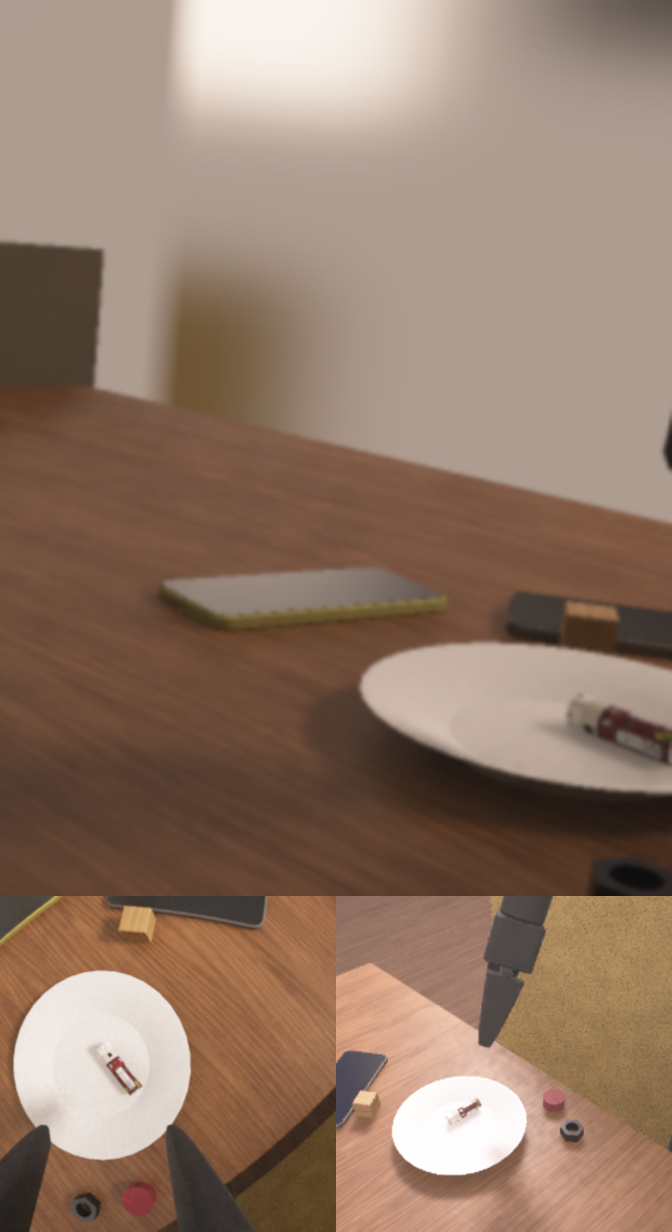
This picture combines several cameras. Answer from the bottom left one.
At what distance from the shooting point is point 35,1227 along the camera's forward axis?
29.5 centimetres

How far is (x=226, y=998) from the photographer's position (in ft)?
0.872

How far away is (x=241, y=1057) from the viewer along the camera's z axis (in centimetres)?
26.4

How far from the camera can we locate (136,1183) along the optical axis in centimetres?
27.4

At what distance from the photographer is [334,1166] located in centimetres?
73.0

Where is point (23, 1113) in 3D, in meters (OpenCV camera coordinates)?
(-0.149, 0.053, 0.295)

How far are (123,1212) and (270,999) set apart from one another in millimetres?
243

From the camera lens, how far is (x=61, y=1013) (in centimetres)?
27.7

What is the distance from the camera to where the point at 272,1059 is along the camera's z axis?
0.260 metres

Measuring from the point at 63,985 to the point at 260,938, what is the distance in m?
0.189

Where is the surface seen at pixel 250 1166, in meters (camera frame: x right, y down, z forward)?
(0.307, 0.370, 1.059)

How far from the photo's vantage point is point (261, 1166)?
1053 millimetres

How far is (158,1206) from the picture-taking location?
10.81 inches

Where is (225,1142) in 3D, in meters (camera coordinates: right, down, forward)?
(0.052, 0.069, 0.266)

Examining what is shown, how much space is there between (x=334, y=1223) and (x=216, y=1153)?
491mm
